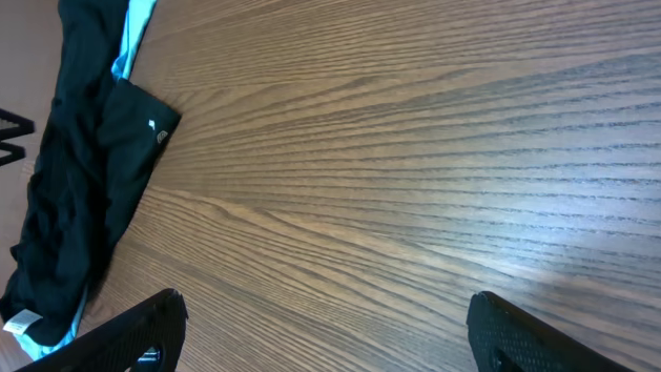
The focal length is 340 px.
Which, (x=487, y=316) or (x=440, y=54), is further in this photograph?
(x=440, y=54)

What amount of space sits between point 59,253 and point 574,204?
0.587 m

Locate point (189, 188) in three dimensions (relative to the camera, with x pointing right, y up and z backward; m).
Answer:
(-0.155, -0.003, -0.374)

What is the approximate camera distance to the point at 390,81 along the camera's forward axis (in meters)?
0.259

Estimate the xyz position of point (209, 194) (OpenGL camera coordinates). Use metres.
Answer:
(-0.126, -0.009, -0.353)

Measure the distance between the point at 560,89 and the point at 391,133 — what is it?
0.105 metres

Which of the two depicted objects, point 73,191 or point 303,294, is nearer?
point 303,294

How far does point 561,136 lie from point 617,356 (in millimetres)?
113

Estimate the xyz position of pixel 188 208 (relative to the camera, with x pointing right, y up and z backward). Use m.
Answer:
(-0.154, -0.025, -0.368)

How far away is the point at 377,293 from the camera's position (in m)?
0.234

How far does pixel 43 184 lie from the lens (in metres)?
0.507

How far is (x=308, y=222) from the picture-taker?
0.908ft

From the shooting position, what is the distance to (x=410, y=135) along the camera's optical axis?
0.793 feet

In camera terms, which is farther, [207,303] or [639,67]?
[207,303]

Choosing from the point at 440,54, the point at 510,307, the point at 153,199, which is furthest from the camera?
the point at 153,199

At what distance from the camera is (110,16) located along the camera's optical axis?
0.551m

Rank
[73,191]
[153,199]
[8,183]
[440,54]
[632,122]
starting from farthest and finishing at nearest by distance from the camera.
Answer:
1. [8,183]
2. [73,191]
3. [153,199]
4. [440,54]
5. [632,122]

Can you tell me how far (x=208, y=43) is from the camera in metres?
0.408

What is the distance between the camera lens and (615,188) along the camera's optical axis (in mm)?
174

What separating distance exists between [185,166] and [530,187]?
340mm

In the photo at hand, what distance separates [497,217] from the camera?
202mm

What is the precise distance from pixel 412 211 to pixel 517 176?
0.219 ft

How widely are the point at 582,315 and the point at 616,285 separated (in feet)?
0.071
